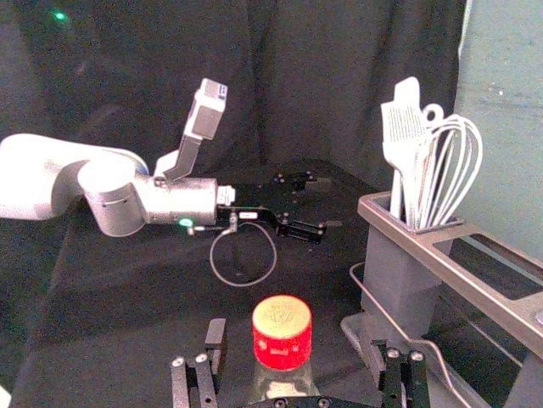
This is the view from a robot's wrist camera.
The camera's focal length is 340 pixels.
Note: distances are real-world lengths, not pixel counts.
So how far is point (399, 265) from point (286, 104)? Roughly 61.7 cm
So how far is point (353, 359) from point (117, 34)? Roughly 69.3 cm
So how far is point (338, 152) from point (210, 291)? Roughly 59.4 cm
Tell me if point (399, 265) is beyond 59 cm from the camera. No
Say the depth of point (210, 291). Roughly 43.5 cm
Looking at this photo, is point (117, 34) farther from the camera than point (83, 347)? Yes
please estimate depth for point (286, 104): Roughly 81.3 cm
